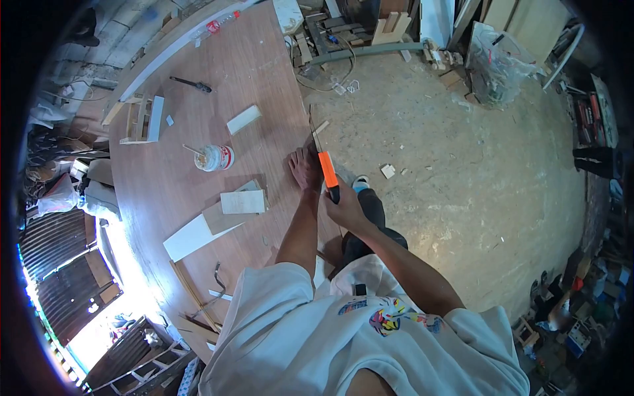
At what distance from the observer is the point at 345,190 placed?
423 mm

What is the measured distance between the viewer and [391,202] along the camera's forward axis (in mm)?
1366

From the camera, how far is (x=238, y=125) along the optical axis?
1.880ft

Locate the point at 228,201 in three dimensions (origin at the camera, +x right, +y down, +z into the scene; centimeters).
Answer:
(-31.2, -0.9, 58.6)

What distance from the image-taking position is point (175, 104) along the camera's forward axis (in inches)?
23.09

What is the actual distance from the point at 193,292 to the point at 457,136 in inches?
75.39

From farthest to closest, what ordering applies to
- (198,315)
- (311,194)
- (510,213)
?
(510,213)
(198,315)
(311,194)

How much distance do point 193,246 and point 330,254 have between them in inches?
21.70

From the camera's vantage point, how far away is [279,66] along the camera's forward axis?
53.4 cm

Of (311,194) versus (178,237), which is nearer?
(311,194)

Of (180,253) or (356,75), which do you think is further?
(356,75)

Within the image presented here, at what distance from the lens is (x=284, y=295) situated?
0.250m

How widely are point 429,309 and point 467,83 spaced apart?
1.669m

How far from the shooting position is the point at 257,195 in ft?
1.907

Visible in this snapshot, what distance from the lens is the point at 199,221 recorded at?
65.6cm

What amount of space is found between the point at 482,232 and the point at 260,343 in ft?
6.193

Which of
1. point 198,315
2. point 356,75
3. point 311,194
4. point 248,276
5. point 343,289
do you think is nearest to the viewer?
point 248,276

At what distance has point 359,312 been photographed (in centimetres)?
27.0

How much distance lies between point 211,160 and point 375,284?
0.541m

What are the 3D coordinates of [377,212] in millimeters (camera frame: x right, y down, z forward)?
(202, 31, 816)

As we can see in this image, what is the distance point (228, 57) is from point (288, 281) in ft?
2.527

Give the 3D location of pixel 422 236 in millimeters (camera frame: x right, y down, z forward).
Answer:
(711, 236, 1412)
